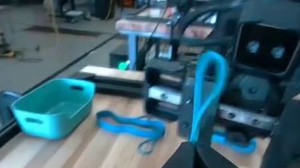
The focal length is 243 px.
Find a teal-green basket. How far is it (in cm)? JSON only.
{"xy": [54, 106], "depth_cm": 53.6}
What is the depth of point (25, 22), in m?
4.738
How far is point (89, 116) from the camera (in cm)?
52.7
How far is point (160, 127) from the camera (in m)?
0.483
